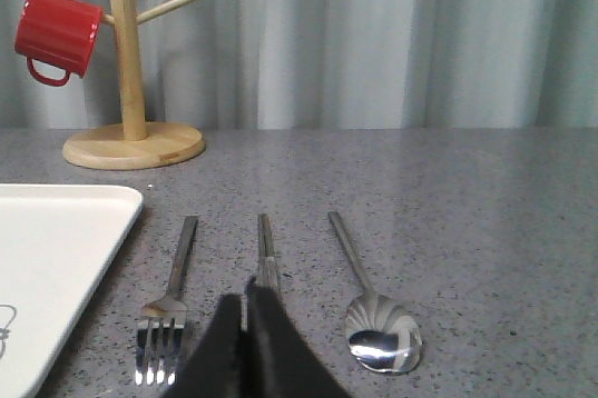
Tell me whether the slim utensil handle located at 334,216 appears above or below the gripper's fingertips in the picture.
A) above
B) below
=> A
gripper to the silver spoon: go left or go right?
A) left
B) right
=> B
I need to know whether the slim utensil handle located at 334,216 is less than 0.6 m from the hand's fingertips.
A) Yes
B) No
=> A
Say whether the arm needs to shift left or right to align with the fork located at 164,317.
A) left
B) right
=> A
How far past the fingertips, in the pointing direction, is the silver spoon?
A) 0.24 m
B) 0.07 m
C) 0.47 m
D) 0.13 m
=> D
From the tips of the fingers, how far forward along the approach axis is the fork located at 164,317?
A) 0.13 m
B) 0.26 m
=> A
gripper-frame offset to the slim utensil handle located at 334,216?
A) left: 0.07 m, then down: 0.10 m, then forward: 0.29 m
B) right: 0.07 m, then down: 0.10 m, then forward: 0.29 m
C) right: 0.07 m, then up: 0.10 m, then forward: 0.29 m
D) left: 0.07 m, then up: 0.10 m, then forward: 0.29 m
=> B
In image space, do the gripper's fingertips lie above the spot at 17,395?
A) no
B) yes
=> B
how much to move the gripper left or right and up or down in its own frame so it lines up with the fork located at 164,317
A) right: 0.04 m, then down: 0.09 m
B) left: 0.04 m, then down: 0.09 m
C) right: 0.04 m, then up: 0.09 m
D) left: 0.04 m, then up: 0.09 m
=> B
